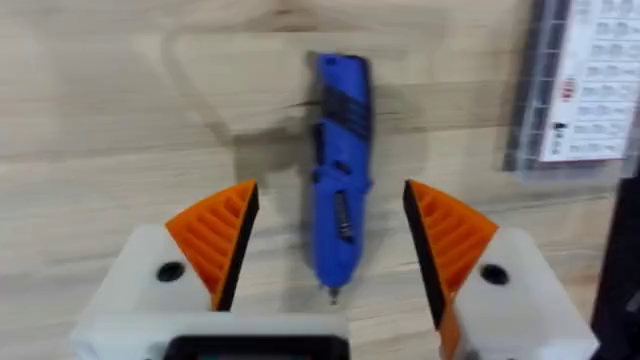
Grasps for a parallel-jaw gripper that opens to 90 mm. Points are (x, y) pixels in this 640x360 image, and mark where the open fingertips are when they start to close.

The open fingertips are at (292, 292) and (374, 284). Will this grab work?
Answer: No

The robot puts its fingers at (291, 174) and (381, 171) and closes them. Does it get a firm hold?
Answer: Yes

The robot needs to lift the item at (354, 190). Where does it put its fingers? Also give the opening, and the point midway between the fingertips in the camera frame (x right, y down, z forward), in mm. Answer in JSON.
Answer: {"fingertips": [[297, 173], [375, 170]], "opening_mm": 72, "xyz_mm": [12, -2, 330]}

